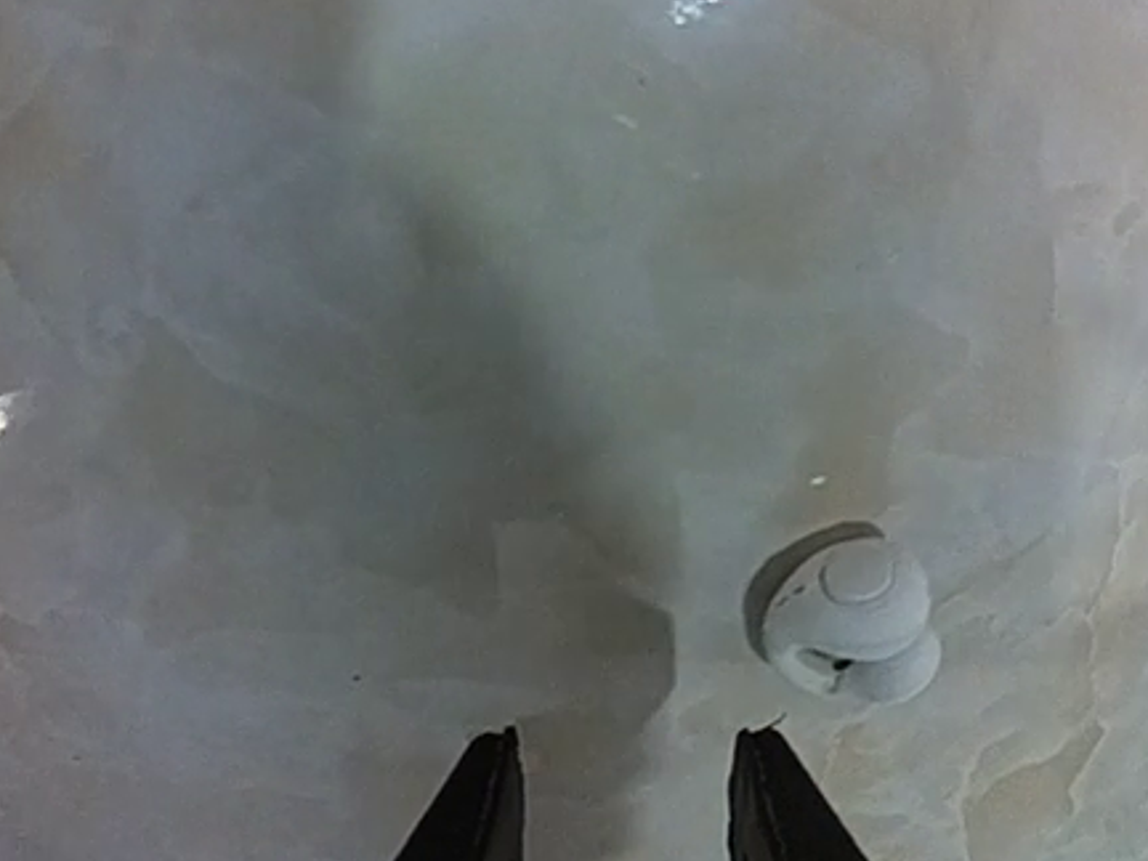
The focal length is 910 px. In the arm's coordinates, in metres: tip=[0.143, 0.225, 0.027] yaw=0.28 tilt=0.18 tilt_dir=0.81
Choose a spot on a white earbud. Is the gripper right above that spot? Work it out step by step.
White earbud: at (851, 615)
Where the gripper would land: (599, 661)
Gap right in the picture ~ 0.033 m
Gap up in the picture ~ 0.004 m
Picture right, in the arm's axes = (cos(yaw), sin(yaw)) = (cos(0.28), sin(0.28)) = (0.961, 0.276)
Picture up, in the arm's axes = (-sin(yaw), cos(yaw)) = (-0.276, 0.961)
Move = gap right * picture right + gap up * picture up = 0.033 * (0.961, 0.276) + 0.004 * (-0.276, 0.961) = (0.031, 0.013) m
New position = tip + move = (0.143, 0.225) + (0.031, 0.013) = (0.174, 0.238) m
Distance to move = sqrt(0.031**2 + 0.013**2) = 0.034 m
Lined up (within 0.02 m)? 0.034 >= 0.02, so no
